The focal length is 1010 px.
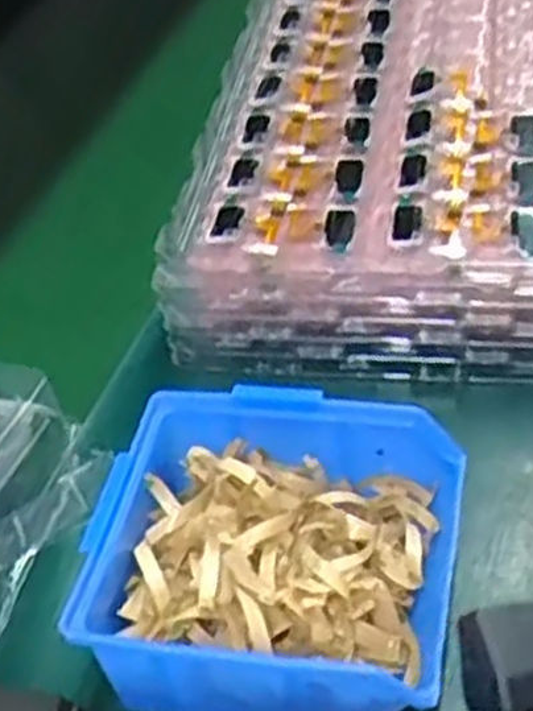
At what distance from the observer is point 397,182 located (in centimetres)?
54.9

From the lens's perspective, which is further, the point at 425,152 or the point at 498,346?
the point at 425,152

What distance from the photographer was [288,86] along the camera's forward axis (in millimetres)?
634

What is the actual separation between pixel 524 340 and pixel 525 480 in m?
0.074

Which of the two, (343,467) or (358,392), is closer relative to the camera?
(343,467)

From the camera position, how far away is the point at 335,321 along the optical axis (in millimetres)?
503

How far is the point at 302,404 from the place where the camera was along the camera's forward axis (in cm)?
42.2

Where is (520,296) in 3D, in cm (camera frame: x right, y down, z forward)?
(12.1, -2.8, 47.9)

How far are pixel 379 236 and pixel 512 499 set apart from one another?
151mm

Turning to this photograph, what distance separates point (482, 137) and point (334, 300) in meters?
0.155

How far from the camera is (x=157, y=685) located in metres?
0.372

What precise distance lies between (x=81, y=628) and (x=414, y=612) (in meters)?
0.125

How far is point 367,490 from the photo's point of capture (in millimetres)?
438

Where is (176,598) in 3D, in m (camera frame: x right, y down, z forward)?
(-0.034, 0.092, 0.381)

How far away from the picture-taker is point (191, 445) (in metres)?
0.440

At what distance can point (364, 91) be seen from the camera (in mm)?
621

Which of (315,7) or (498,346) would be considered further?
(315,7)

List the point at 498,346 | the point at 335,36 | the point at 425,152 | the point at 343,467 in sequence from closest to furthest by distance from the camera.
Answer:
the point at 343,467
the point at 498,346
the point at 425,152
the point at 335,36

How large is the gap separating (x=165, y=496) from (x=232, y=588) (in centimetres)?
5.4

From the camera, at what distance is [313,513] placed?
40.5 cm

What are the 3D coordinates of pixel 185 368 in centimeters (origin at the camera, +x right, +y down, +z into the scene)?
(-4.2, 0.8, 54.0)

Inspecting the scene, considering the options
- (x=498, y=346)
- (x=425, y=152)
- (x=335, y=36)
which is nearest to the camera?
(x=498, y=346)

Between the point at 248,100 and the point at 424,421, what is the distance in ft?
0.934
